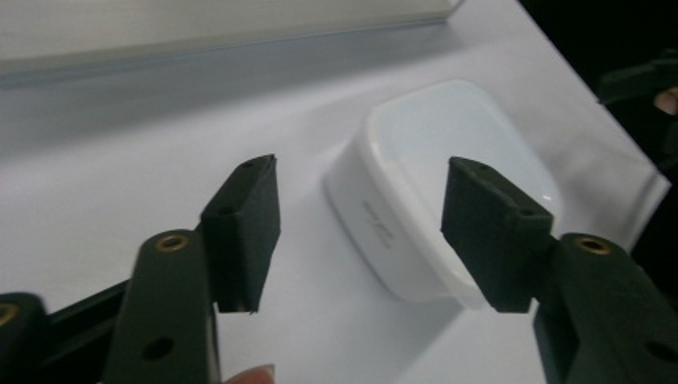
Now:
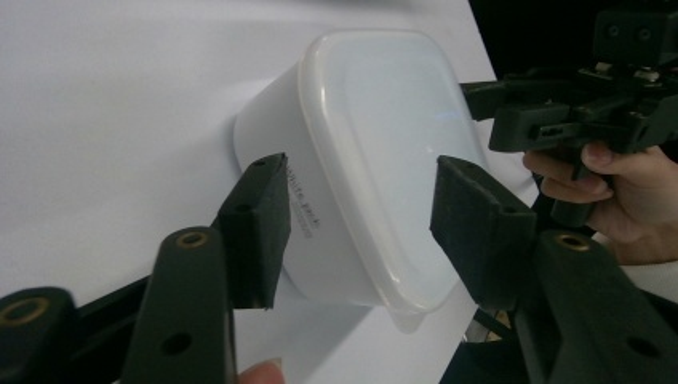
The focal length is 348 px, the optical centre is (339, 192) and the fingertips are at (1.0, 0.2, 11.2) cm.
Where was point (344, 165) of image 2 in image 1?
[399, 193]
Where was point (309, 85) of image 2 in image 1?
[366, 144]
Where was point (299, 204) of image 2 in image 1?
[375, 224]
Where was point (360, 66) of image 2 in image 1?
[404, 121]
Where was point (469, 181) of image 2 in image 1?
[483, 183]
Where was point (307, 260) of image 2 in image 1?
[392, 266]
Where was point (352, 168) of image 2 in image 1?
[406, 195]
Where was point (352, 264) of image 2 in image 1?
[424, 265]
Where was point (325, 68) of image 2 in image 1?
[376, 129]
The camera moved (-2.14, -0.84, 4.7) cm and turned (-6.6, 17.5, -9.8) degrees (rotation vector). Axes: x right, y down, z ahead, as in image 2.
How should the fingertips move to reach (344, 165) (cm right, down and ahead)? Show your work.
Same point in image 1: (399, 193)
Lens distortion: small
Corrected for the turn = (399, 193) rotated by (6.6, -17.5, 9.8) degrees = (295, 154)
Parallax in x = 295 - 344 = -49 px
Pixels from centre = 295 - 339 = -44 px
Depth = (focal length · move right - pixels from centre · move ahead) / parallax = (348 · (-2.14) - (-44) · 4.7) / (-49) = (-744.72 - (-206.8)) / (-49) = -537.92 / (-49) = 11.0 cm
Right of the camera = (x - centre x) · depth / focal length = (344 - 339) · 11.0 / 348 = 0.2 cm
Down from the camera = (y - centre y) · depth / focal length = (165 - 192) · 11.0 / 348 = -0.9 cm
From the fingertips = (right, down, depth) - fingertips = (0.2, -0.9, 11.0) - (1.0, 0.2, 11.2) = (-0.8, -1.1, -0.2) cm
Between the fingers? maybe
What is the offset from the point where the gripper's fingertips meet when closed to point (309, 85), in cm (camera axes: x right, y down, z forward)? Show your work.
Same point in image 1: (366, 144)
Lens distortion: small
Corrected for the turn = (366, 144) rotated by (6.6, -17.5, 9.8) degrees = (270, 97)
Parallax in x = 270 - 309 = -39 px
Pixels from centre = 270 - 339 = -69 px
Depth = (focal length · move right - pixels from centre · move ahead) / parallax = (348 · (-2.14) - (-69) · 4.7) / (-39) = (-744.72 - (-324.3)) / (-39) = -420.42 / (-39) = 10.8 cm
Right of the camera = (x - centre x) · depth / focal length = (309 - 339) · 10.8 / 348 = -0.9 cm
Down from the camera = (y - centre y) · depth / focal length = (85 - 192) · 10.8 / 348 = -3.3 cm
From the fingertips = (right, down, depth) - fingertips = (-0.9, -3.3, 10.8) - (1.0, 0.2, 11.2) = (-1.9, -3.5, -0.4) cm
Between the fingers? no
